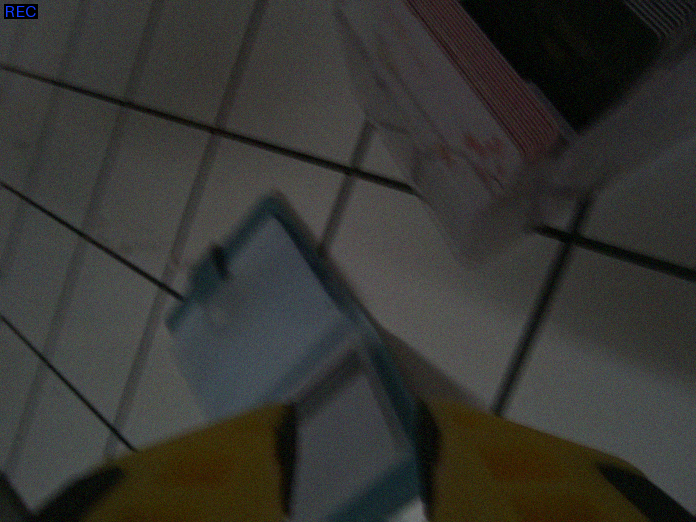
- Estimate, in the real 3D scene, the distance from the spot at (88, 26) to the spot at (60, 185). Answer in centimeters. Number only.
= 12.9
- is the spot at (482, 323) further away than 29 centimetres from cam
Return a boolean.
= false
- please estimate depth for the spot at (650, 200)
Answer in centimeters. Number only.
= 14.6
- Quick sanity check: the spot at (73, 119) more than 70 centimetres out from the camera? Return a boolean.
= false
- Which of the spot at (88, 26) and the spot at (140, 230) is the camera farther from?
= spot at (88, 26)
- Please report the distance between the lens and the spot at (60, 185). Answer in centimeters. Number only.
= 33.6
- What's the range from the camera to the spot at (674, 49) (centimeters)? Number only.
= 9.7
